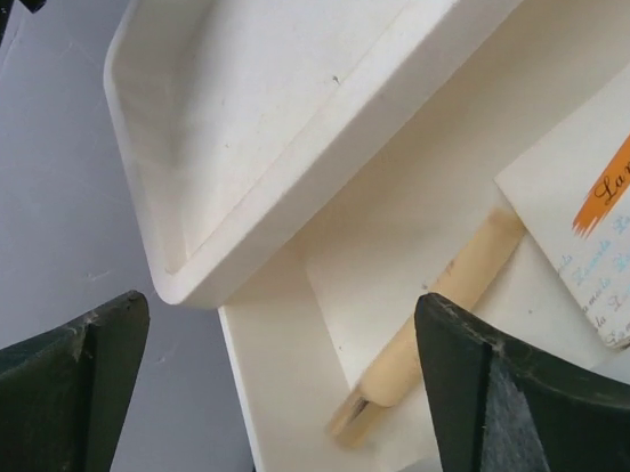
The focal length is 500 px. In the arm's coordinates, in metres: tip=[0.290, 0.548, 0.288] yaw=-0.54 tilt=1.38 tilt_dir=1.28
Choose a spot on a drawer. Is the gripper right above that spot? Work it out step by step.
Drawer: pixel (276, 401)
Spot straight below the gripper: (352, 318)
Gap right in the image ≈ -0.071 m
Gap up in the image ≈ -0.022 m
Image right, in the arm's axes = (cos(yaw), sin(yaw)) = (cos(-0.54), sin(-0.54)) = (0.858, -0.514)
Image up, in the arm's axes = (-sin(yaw), cos(yaw)) = (0.514, 0.858)
Move = gap right × image right + gap up × image up = -0.071 × (0.858, -0.514) + (-0.022) × (0.514, 0.858) = (-0.072, 0.018) m
Goal = tip + move = (0.290, 0.548) + (-0.072, 0.018) = (0.218, 0.566) m
Distance to move = √((-0.072)² + 0.018²) = 0.074 m
Lined up (within 0.02 m)? 0.074 ≥ 0.02, so no
